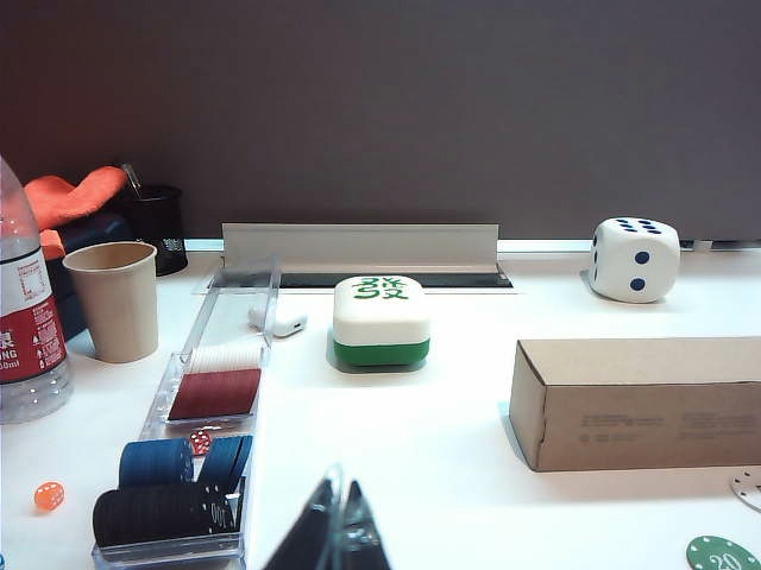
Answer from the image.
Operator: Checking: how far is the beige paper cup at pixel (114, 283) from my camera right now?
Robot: 45.4 centimetres
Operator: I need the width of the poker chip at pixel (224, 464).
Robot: 2.3 centimetres
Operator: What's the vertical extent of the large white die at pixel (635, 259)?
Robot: 8.0 centimetres
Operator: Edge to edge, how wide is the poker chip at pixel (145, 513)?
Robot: 2.8 centimetres
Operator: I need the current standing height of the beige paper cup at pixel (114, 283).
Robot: 9.3 centimetres
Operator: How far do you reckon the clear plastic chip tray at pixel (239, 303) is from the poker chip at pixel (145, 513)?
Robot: 34.0 centimetres
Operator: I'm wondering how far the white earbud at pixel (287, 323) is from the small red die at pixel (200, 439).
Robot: 18.2 centimetres
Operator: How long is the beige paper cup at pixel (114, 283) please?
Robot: 10.8 centimetres
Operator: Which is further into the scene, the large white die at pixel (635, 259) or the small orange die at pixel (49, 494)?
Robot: the large white die
